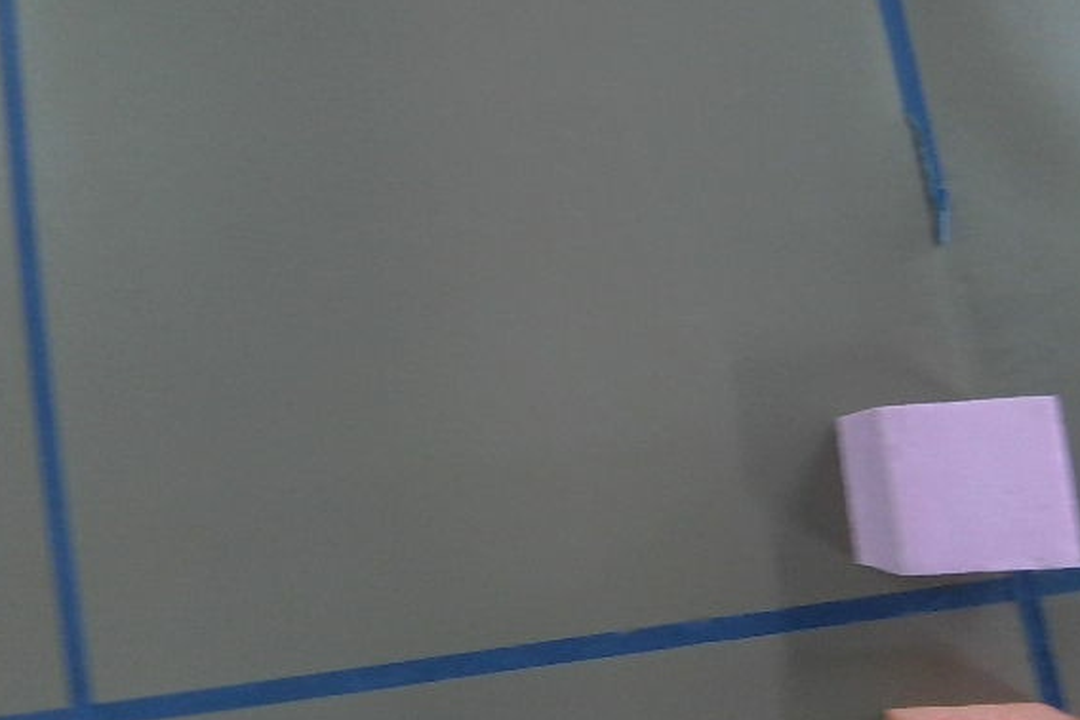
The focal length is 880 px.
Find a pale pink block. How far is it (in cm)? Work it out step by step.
Location: (957, 488)
Endpoints: (955, 403), (967, 570)
Size in pixels = √((967 − 955)² + (570 − 403)²) = 167 px
True size ≈ 5.7 cm
Depth = focal length × true size / size in pixels = 880 × 5.7 / 167 = 30.0 cm
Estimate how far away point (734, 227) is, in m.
0.370
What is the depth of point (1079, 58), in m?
0.374
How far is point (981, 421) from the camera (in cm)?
30.3
